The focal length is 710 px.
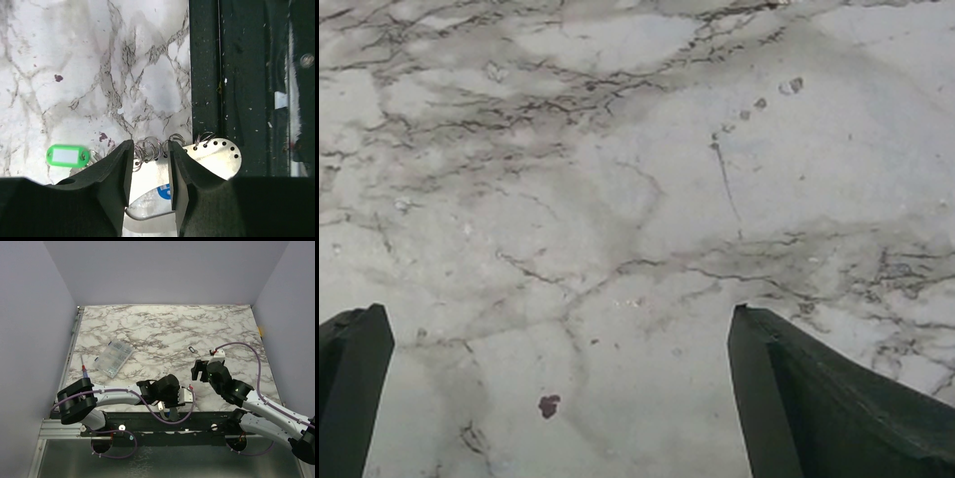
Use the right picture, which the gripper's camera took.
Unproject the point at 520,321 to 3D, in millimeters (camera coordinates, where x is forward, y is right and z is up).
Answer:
(279, -47, -33)

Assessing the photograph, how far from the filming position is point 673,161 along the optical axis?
0.930ft

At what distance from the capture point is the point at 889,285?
0.266 meters

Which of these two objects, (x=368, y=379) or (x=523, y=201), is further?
(x=523, y=201)

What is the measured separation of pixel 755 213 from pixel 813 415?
18.0 cm

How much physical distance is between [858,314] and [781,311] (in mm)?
28

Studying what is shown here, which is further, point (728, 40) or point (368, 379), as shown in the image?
point (728, 40)

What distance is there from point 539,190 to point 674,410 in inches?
4.02

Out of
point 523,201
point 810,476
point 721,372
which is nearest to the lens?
point 810,476

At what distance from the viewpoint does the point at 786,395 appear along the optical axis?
4.42 inches

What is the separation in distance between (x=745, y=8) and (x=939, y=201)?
10.7 cm

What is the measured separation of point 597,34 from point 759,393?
0.671ft

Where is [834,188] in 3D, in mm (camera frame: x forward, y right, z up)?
(274, 75, 19)

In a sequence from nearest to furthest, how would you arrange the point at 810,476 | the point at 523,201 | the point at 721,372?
the point at 810,476 < the point at 721,372 < the point at 523,201

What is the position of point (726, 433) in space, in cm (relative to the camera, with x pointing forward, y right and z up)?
(26.3, 3.3, -7.1)

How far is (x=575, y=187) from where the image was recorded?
11.28 inches

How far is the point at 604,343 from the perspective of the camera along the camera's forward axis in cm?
27.4

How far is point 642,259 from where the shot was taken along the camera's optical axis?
10.95 inches

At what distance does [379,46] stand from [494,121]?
0.068 m

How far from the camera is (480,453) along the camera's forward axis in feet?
0.892

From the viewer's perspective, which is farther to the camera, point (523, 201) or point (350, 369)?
point (523, 201)

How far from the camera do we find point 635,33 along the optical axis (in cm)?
29.5

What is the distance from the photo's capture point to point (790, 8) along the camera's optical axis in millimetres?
289
